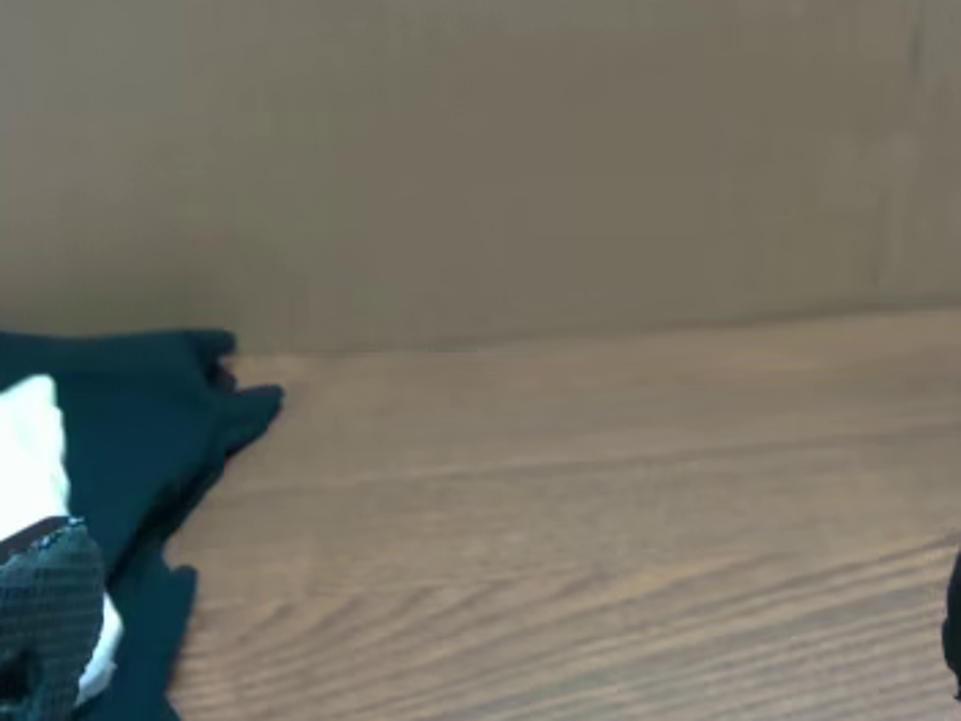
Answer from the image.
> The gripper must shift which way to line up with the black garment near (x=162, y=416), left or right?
left
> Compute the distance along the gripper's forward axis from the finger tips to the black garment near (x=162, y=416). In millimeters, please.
325
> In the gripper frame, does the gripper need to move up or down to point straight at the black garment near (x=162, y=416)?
down
